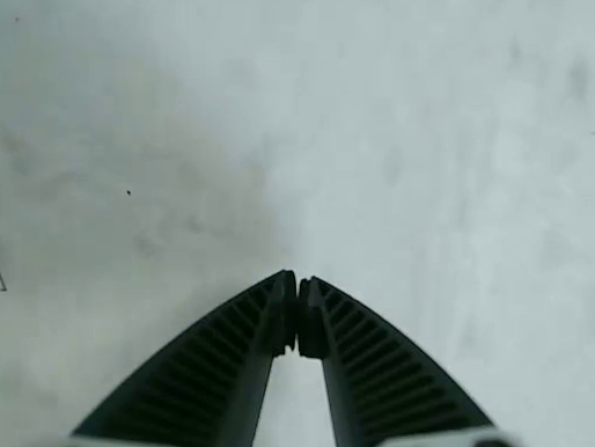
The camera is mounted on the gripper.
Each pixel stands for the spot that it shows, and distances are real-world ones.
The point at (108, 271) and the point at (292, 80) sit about 7.0 centimetres from each other.
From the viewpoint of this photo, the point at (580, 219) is 14.4 centimetres away.
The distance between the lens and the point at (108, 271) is 14.3 centimetres.
